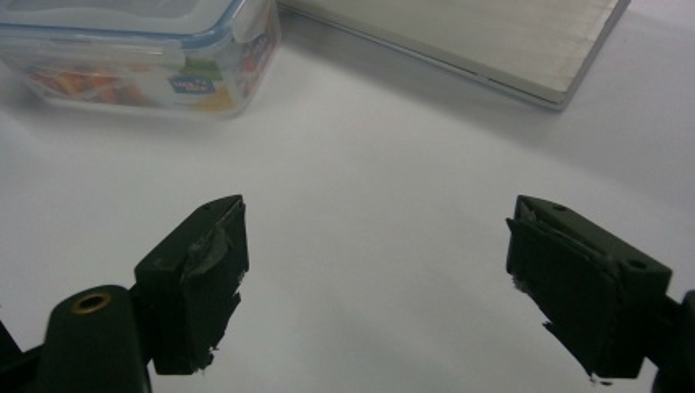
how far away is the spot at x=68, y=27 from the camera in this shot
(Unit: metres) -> 0.214
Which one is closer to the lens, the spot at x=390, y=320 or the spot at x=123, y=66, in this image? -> spot at x=390, y=320
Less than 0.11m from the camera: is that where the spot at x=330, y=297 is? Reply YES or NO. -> NO
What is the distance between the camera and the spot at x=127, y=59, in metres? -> 0.219
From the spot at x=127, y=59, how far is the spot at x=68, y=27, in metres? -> 0.038
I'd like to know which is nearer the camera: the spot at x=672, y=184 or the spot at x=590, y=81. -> spot at x=672, y=184
